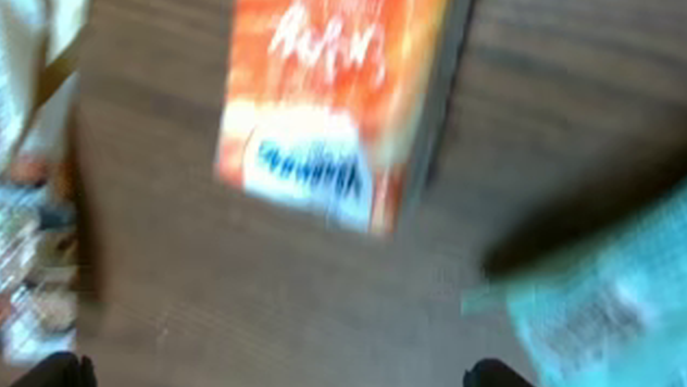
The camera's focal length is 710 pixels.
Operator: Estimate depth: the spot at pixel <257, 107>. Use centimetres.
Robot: 16.8 cm.
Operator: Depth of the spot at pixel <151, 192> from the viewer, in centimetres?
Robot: 22.6 cm.
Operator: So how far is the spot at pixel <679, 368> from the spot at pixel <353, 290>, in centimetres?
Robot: 8.5 cm.
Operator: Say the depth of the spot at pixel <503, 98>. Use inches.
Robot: 6.9 in.
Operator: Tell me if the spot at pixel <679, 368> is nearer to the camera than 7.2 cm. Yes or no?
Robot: No.
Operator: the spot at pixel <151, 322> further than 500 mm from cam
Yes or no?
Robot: No.
